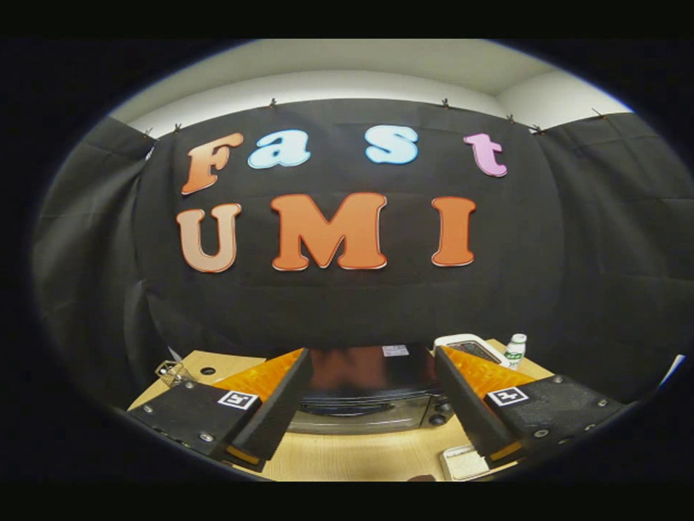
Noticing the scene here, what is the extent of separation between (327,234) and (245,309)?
42.5 centimetres

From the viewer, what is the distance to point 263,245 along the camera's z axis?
0.760 meters

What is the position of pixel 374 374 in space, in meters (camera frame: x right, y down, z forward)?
(0.047, 0.252, 0.407)

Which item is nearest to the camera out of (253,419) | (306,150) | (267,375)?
(253,419)

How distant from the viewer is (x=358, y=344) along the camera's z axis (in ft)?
2.540

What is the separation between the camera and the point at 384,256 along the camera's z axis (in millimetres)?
747

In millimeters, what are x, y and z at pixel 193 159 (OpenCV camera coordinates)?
(-654, -483, 741)

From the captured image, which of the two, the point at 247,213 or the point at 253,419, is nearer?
the point at 253,419

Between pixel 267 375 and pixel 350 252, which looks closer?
pixel 267 375

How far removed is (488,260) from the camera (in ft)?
2.434

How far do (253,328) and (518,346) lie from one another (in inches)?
33.09

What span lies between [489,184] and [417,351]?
720 millimetres

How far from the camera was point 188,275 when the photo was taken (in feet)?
2.561

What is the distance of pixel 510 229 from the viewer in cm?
73.6

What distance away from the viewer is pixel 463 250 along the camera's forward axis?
74.0 centimetres

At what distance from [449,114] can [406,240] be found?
0.642 m

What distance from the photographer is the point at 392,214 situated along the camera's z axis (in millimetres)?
735

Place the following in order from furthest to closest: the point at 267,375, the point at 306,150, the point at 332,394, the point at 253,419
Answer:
the point at 306,150 > the point at 332,394 > the point at 267,375 > the point at 253,419

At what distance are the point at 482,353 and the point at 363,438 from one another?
37.3 centimetres

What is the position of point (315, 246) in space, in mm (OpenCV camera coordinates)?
(-101, -52, 749)

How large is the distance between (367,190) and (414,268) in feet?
1.074

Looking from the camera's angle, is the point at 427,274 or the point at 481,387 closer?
the point at 481,387

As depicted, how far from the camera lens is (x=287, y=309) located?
0.774 meters
